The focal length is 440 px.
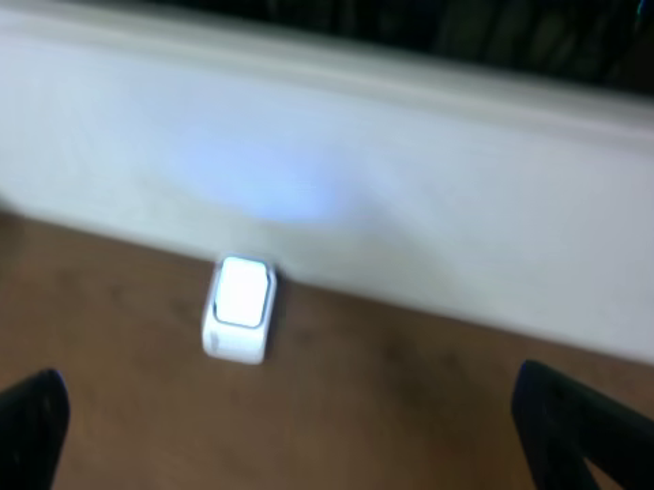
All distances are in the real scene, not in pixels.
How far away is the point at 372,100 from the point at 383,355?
383 mm

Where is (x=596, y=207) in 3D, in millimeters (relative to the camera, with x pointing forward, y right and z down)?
(546, 311, -44)

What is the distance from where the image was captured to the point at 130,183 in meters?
0.63

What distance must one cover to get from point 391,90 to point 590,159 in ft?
0.74

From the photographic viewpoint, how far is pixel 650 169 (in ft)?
1.64

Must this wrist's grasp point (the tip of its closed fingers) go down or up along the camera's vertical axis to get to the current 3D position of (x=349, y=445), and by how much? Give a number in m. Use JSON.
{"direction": "down", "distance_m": 0.232}

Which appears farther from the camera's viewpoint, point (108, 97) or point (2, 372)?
point (2, 372)

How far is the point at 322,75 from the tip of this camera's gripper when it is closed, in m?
0.44

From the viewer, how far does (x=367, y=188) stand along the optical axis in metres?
0.57

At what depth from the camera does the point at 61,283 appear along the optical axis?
674 mm

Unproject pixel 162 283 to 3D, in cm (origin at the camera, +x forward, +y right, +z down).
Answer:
(70.3, -27.0, 6.4)

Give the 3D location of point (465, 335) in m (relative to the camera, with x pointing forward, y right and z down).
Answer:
(0.730, 0.218, 0.144)

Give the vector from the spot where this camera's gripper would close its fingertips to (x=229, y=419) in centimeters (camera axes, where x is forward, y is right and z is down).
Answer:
(49.0, -12.2, 20.1)

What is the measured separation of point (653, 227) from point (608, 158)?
0.12 metres

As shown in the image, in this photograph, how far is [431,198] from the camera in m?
0.57

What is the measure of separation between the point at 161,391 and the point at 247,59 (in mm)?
446

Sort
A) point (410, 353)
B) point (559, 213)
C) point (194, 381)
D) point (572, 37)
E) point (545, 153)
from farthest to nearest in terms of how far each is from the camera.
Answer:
1. point (410, 353)
2. point (194, 381)
3. point (559, 213)
4. point (545, 153)
5. point (572, 37)

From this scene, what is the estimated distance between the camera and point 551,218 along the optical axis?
0.57 meters

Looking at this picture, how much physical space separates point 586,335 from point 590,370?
0.05m

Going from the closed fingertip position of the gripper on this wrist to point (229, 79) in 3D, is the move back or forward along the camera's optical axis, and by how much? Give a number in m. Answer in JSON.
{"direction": "forward", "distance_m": 0.391}

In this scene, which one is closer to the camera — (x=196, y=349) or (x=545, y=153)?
(x=545, y=153)

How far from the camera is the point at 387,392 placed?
64.7 cm

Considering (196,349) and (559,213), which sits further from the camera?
(196,349)

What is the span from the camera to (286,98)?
49.4cm

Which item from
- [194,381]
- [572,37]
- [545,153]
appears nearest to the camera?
[572,37]

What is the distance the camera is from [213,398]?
1.966ft

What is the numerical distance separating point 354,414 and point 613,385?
0.41 m
